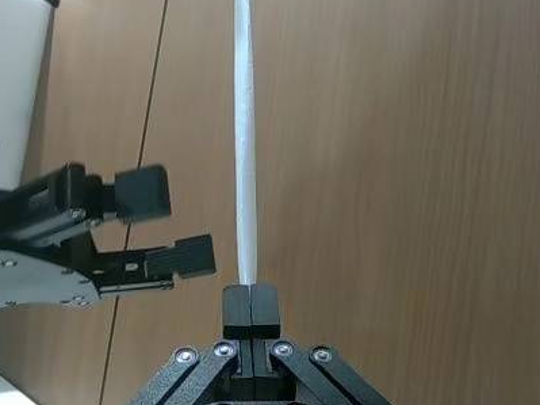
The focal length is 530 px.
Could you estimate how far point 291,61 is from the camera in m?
0.53

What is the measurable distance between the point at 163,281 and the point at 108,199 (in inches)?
2.58

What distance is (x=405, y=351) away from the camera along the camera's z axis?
0.43 meters

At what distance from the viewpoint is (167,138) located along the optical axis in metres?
0.65

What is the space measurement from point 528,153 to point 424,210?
84mm

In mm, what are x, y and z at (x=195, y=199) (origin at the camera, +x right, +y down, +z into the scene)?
(-86, -3, 605)

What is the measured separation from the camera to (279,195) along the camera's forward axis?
20.78 inches

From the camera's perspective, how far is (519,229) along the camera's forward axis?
1.264 ft

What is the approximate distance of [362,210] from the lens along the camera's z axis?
1.532ft

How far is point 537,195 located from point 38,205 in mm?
326

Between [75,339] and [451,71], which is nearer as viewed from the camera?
[451,71]

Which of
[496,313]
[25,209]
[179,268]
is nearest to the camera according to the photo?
[25,209]

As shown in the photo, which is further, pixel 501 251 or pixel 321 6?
pixel 321 6

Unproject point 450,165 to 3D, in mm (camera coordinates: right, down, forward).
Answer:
(136, -28, 421)

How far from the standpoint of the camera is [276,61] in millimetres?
545

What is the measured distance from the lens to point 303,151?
20.21 inches

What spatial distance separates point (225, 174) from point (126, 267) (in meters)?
0.32

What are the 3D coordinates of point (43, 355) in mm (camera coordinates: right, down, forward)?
(-348, 236, 795)

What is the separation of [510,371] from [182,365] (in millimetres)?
306

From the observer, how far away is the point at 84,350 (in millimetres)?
725

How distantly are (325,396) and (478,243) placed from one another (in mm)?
297

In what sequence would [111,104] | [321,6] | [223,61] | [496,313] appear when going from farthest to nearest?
1. [111,104]
2. [223,61]
3. [321,6]
4. [496,313]

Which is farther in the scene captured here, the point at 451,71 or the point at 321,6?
the point at 321,6
